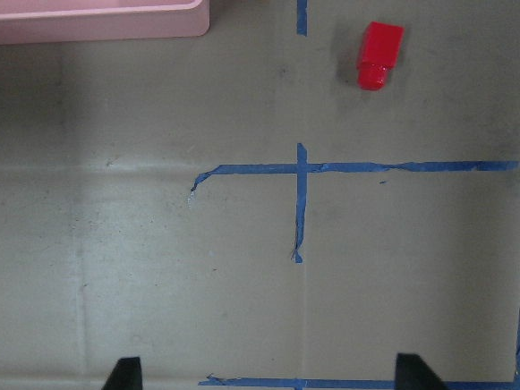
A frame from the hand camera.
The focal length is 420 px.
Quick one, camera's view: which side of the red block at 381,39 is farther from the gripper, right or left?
right
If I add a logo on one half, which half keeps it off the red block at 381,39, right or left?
left
